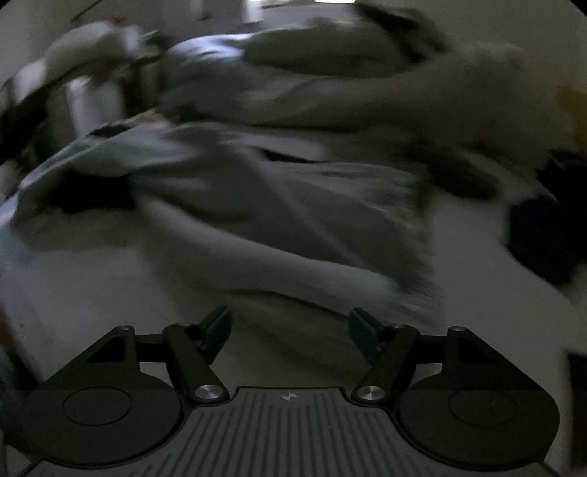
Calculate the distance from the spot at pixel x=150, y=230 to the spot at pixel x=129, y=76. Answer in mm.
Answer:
1133
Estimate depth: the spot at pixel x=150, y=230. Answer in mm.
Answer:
352
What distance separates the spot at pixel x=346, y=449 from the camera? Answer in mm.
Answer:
39
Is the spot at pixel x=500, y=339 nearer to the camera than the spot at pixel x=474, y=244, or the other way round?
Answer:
spot at pixel x=500, y=339
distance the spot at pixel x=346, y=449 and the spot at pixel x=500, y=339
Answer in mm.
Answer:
271
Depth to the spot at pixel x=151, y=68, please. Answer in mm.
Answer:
1022
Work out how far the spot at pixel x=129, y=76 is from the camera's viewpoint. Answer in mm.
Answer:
941
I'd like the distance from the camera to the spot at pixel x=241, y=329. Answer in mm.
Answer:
230
